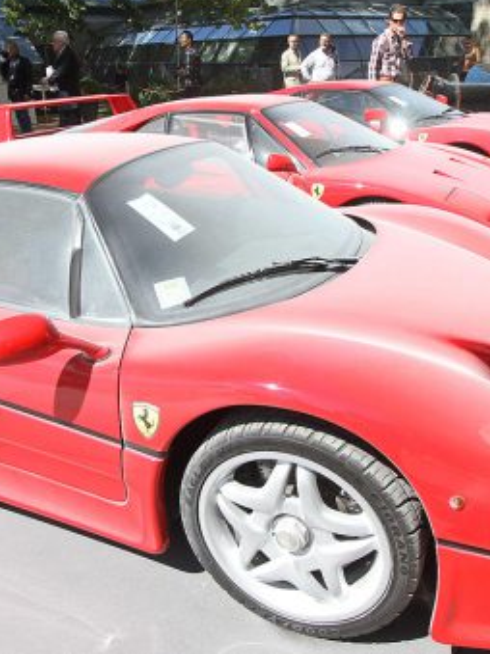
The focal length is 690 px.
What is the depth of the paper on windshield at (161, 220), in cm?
215.0
